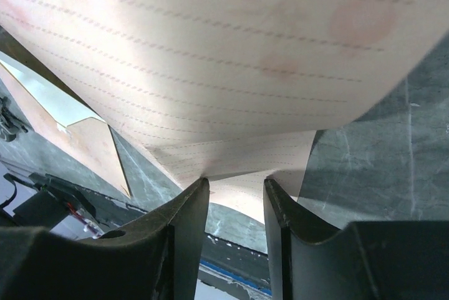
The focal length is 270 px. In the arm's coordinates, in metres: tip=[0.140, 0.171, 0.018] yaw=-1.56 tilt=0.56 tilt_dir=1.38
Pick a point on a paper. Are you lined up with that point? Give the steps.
Paper: at (167, 87)
Going straight down, the gripper lands at: (241, 176)
Offset right in the picture ≈ -0.017 m
Offset up in the picture ≈ 0.063 m
Picture right, in the arm's axes = (cos(yaw), sin(yaw)) = (cos(-1.56), sin(-1.56)) = (0.011, -1.000)
Picture up, in the arm's axes = (-sin(yaw), cos(yaw)) = (1.000, 0.011)
Move = offset right × picture right + offset up × picture up = -0.017 × (0.011, -1.000) + 0.063 × (1.000, 0.011) = (0.063, 0.018) m
Goal = tip + move = (0.140, 0.171) + (0.063, 0.018) = (0.203, 0.189) m
Distance to move = √(0.063² + 0.018²) = 0.066 m
Lined up (within 0.02 m)? 0.066 ≥ 0.02, so no
